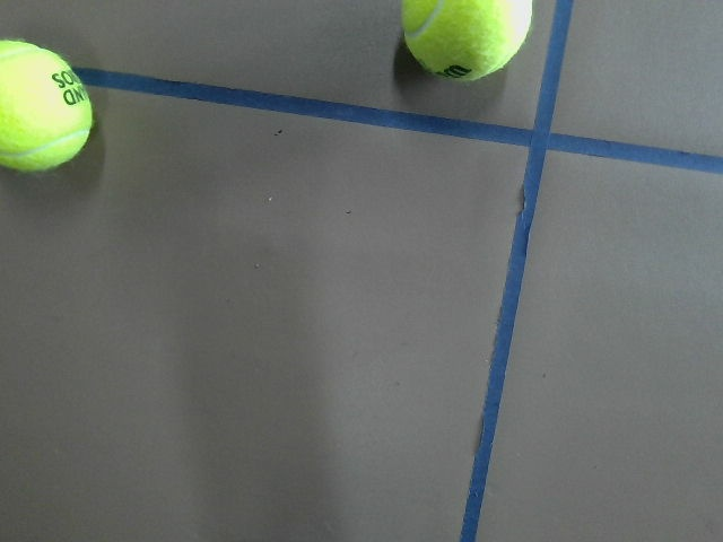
**Report the depth value at the point at x=654, y=207. (in mm) Tell me briefly.**
323 millimetres from the camera.

**Report the depth value at the point at x=125, y=501. (in mm) Tell me briefly.**
352 millimetres from the camera.

**Report the depth value at the point at x=400, y=439. (in mm) Tell me briefly.**
343 millimetres from the camera.

**Report the depth value at the point at x=1, y=420. (in mm) Tell me briefly.**
347 millimetres from the camera.

**Report the depth value at the point at x=600, y=66. (in mm) Tell me briefly.**
313 millimetres from the camera.

